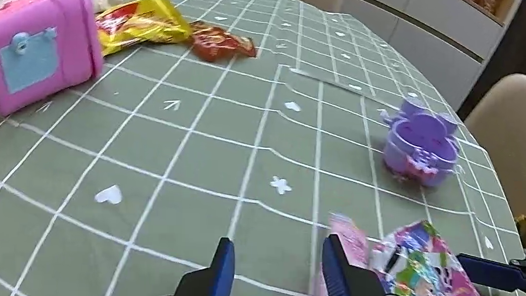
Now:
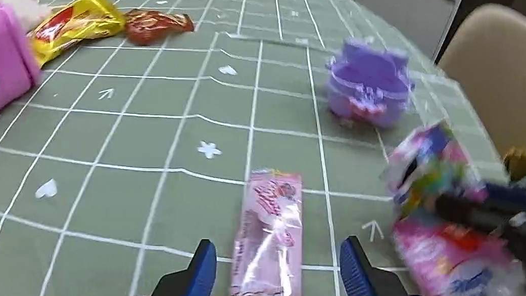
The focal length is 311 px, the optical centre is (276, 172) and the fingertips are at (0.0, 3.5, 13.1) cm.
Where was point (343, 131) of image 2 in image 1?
[394, 184]
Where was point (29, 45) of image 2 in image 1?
[96, 34]
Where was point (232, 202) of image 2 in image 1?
[303, 241]
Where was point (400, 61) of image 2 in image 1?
[451, 127]
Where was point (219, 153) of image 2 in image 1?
[290, 189]
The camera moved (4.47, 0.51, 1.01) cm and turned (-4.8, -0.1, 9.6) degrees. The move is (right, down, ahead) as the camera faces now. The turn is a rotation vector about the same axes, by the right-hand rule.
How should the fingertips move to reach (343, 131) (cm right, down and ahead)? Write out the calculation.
Match in image 1: (394, 184)
Lens distortion: too large to triangulate
Estimated depth ≈ 22.6 cm
Right of the camera ≈ 5.0 cm
Down from the camera ≈ -3.1 cm
From the fingertips = (right, down, depth) − fingertips = (5.0, -3.1, 22.6) − (0.0, 3.5, 13.1) = (5.0, -6.6, 9.5) cm
Is that point where the fingertips would close? no
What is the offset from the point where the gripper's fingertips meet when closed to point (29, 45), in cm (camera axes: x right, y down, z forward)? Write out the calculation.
Match in image 1: (96, 34)
Lens distortion: too large to triangulate
Estimated depth ≈ 17.1 cm
Right of the camera ≈ -19.6 cm
Down from the camera ≈ -10.0 cm
From the fingertips = (right, down, depth) − fingertips = (-19.6, -10.0, 17.1) − (0.0, 3.5, 13.1) = (-19.6, -13.5, 4.0) cm
Is that point where the fingertips would close? no
